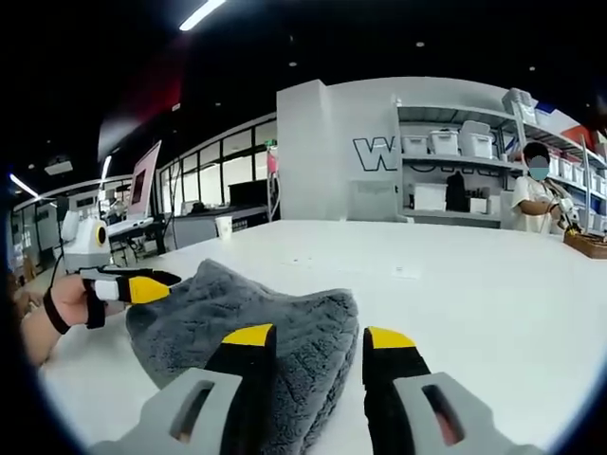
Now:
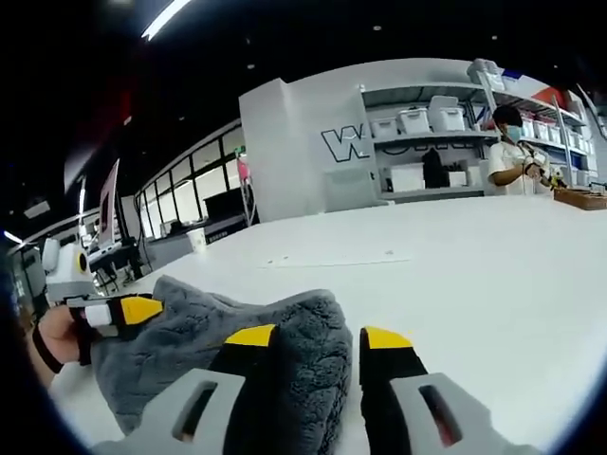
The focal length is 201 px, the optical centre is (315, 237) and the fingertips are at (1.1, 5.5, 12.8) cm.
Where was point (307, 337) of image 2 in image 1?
[333, 320]
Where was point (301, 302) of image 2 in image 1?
[329, 296]
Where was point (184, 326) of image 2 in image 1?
[232, 304]
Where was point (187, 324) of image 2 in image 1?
[234, 303]
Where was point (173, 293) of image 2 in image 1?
[219, 275]
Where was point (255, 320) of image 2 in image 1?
[291, 306]
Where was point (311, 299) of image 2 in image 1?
[338, 294]
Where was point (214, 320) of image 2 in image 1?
[256, 303]
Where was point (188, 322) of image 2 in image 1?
[234, 301]
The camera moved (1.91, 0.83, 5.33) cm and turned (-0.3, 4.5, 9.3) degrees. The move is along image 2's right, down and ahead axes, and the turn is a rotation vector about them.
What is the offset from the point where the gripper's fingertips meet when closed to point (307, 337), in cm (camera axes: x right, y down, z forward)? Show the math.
Same point in image 1: (333, 320)
Lens distortion: too large to triangulate
Estimated depth ≈ 10.8 cm
Right of the camera ≈ -0.4 cm
Down from the camera ≈ 5.9 cm
Offset = (right, down, depth) − fingertips = (-0.4, 5.9, 10.8) − (1.1, 5.5, 12.8) = (-1.5, 0.4, -2.0) cm
Between the fingers? yes
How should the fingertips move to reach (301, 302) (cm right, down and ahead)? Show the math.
Same point in image 1: (329, 296)
Lens distortion: too large to triangulate
Estimated depth ≈ 13.4 cm
Right of the camera ≈ -1.0 cm
Down from the camera ≈ 4.6 cm
Offset = (right, down, depth) − fingertips = (-1.0, 4.6, 13.4) − (1.1, 5.5, 12.8) = (-2.1, -0.9, 0.6) cm
Between the fingers? maybe
